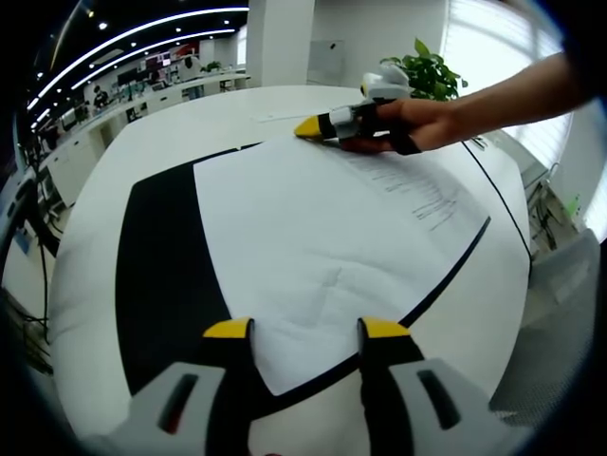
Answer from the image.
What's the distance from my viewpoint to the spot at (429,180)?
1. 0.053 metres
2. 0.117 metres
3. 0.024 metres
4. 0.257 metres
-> 4.
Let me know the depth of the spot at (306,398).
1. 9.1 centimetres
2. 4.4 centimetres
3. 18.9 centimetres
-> 1.
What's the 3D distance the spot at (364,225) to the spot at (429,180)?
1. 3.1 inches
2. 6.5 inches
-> 2.
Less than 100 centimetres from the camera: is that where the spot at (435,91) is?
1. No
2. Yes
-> 2.
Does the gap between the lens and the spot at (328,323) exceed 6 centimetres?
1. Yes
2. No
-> 1.
